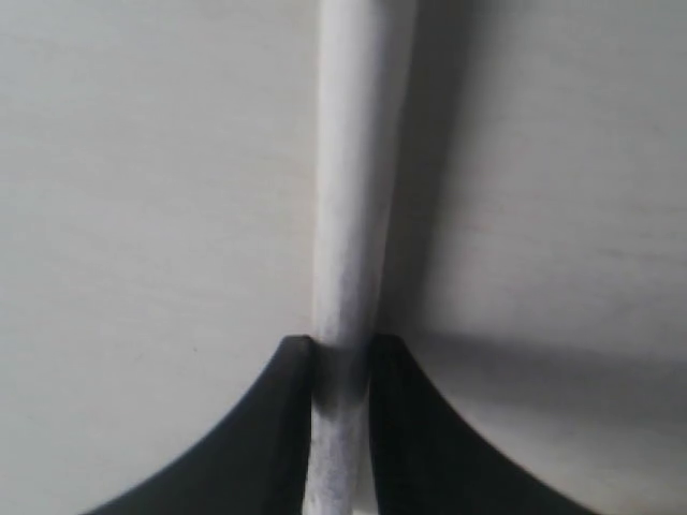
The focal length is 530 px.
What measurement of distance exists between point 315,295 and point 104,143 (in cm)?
5.4

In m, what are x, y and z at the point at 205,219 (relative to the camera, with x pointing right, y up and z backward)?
(-0.030, 0.003, -0.115)

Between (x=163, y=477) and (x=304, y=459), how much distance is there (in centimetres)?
3.9

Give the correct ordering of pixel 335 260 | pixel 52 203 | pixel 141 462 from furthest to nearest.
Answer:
pixel 141 462 > pixel 52 203 > pixel 335 260

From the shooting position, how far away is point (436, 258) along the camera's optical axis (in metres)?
0.105

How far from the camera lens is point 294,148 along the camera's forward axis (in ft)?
0.326

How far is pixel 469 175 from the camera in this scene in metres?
0.093

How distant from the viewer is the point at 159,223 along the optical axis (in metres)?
0.119

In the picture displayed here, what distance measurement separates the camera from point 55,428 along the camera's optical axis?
188 millimetres

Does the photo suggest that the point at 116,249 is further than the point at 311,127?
Yes

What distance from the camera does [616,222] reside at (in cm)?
9.2

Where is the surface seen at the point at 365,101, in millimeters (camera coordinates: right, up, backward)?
(4, 22, -86)

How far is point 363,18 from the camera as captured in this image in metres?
0.080

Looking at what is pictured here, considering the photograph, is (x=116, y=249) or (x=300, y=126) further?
(x=116, y=249)

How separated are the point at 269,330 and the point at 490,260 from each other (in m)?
0.057

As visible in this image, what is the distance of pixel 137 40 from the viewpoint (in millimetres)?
95

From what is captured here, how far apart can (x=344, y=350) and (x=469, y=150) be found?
49 millimetres

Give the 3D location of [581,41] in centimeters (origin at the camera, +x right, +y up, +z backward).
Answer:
(3.5, 2.8, -7.7)

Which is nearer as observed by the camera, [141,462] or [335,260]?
[335,260]

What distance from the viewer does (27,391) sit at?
0.178m

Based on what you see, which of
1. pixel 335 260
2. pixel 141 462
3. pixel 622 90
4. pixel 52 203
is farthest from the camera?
pixel 141 462

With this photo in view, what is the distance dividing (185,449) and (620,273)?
14.2 cm
